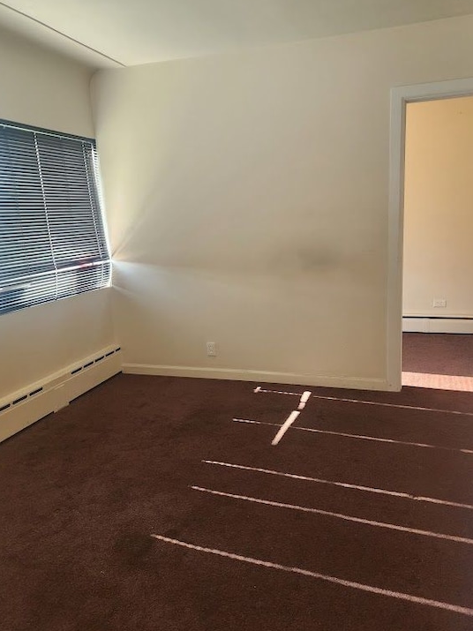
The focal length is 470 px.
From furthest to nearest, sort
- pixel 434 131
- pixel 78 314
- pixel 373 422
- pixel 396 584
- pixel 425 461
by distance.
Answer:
pixel 434 131 → pixel 78 314 → pixel 373 422 → pixel 425 461 → pixel 396 584

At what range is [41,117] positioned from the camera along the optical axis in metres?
3.27

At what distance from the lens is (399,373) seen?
3405 millimetres

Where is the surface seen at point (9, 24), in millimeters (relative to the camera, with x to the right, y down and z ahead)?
(-1345, -1725, 2734)

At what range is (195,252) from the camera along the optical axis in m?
3.75

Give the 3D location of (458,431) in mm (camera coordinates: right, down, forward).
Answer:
(1335, 699, 2811)

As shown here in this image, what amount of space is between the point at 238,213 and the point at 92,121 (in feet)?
4.80

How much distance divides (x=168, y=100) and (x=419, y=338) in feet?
10.7

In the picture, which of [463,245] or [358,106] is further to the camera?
[463,245]

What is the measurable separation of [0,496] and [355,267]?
102 inches

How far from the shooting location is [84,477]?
2.57 metres

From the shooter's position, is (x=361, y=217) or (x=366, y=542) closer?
(x=366, y=542)

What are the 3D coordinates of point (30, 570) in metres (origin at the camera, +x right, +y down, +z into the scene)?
(-0.83, 1.03, 1.92)

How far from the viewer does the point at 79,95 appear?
363 cm

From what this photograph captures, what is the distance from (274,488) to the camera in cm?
235

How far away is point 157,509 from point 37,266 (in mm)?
1912

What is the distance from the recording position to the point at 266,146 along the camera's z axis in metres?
3.37

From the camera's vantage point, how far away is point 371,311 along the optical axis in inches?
133

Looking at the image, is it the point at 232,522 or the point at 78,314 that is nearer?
the point at 232,522

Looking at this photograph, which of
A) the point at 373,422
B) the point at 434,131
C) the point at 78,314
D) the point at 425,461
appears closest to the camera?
the point at 425,461

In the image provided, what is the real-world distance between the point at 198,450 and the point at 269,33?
8.71 ft

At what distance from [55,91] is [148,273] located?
1509mm

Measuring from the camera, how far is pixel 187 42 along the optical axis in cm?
307
